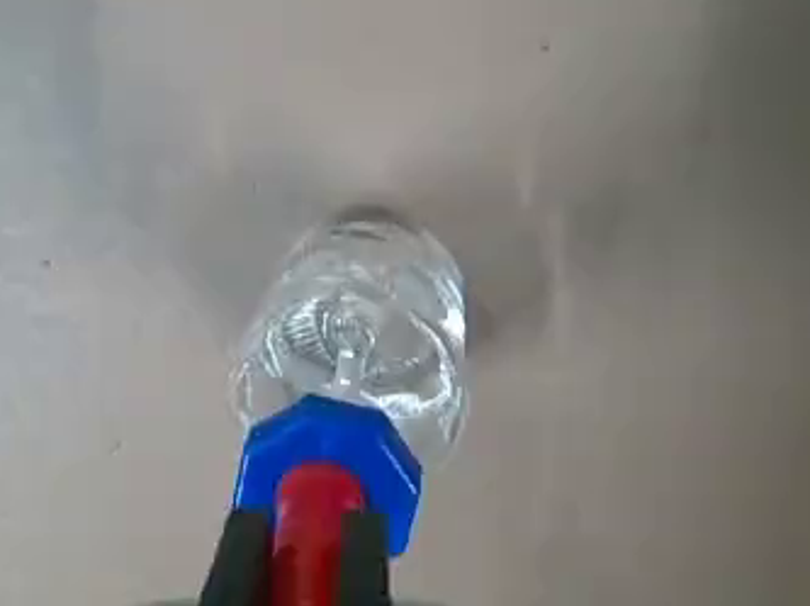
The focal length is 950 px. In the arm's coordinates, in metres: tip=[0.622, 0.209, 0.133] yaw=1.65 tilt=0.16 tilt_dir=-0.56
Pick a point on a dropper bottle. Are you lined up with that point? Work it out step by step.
Dropper bottle: at (349, 346)
Spot straight below the gripper: (311, 555)
Offset right in the picture ≈ -0.001 m
Offset up in the picture ≈ 0.013 m
Picture right, in the arm's axes = (cos(yaw), sin(yaw)) = (cos(1.65), sin(1.65)) = (-0.079, 0.997)
Picture up, in the arm's axes = (-sin(yaw), cos(yaw)) = (-0.997, -0.079)
Move = offset right × picture right + offset up × picture up = -0.001 × (-0.079, 0.997) + 0.013 × (-0.997, -0.079) = (-0.013, -0.002) m
New position = tip + move = (0.622, 0.209) + (-0.013, -0.002) = (0.609, 0.207) m
Length of the move = √((-0.013)² + (-0.002)²) = 0.013 m
Lined up (within 0.02 m)? 0.013 < 0.02, so yes
